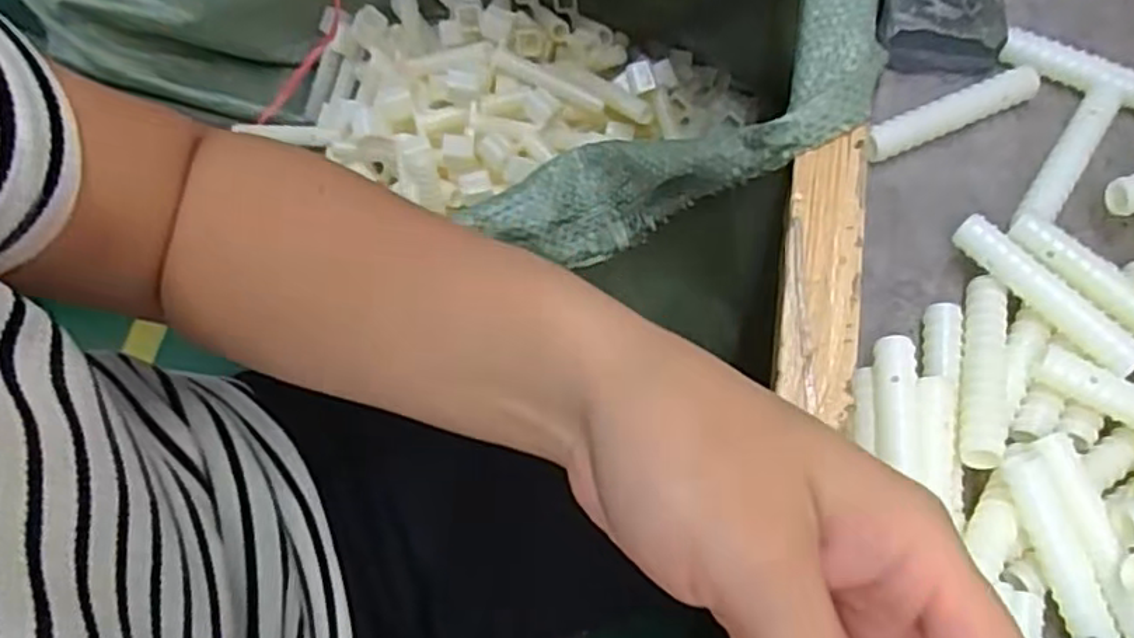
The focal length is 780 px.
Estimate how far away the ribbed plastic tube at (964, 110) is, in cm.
33.1
